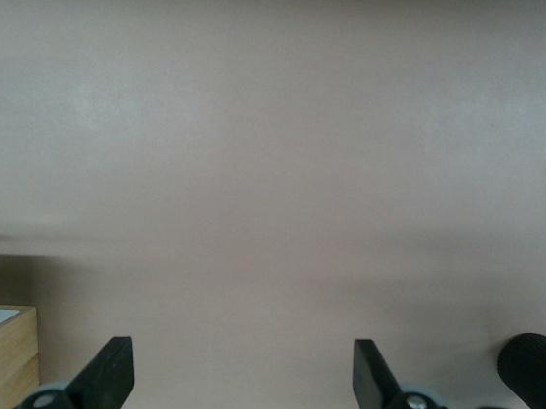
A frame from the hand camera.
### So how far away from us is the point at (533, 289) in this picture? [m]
Approx. 0.55 metres

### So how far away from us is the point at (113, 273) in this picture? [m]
Approx. 0.56 metres

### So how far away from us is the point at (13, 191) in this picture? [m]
Approx. 0.54 metres

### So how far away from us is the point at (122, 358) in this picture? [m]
Approx. 0.14 metres

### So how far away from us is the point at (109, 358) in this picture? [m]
Approx. 0.13 metres

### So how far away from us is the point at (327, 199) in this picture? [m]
Approx. 0.54 metres

